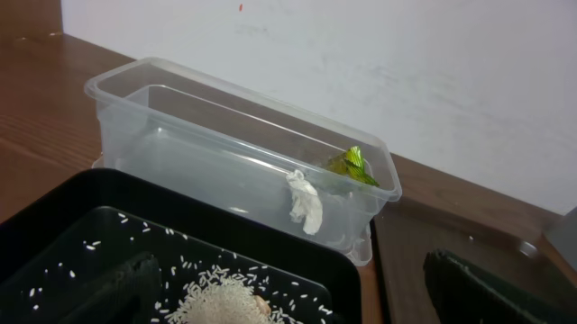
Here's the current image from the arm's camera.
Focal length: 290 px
[request] Which way to the white scrap at (307, 206) from the tool tip, left or right?
A) right
B) left
[reply] A) right
[request] Estimate depth: the white scrap at (307, 206).
A) 0.438 meters
B) 0.297 meters
C) 0.950 meters
D) 0.645 meters
[reply] B) 0.297 meters
